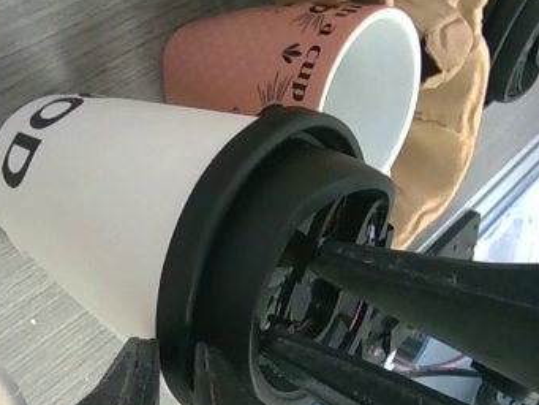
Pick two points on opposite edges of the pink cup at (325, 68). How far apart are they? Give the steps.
True size ≈ 9.5 cm
Opposite edges: (188, 25), (416, 98)
Apparent size = √((416 − 188)² + (98 − 25)²) = 239 px
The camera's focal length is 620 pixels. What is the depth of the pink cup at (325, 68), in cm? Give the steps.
Depth = focal length × true size ÷ apparent size = 620 × 9.5 ÷ 239 = 24.6 cm
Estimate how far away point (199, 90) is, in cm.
24.1
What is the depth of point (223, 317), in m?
0.142
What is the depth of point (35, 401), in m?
0.281
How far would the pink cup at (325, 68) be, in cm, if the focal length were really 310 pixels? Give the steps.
Depth = focal length × true size ÷ apparent size = 310 × 9.5 ÷ 239 = 12.3 cm
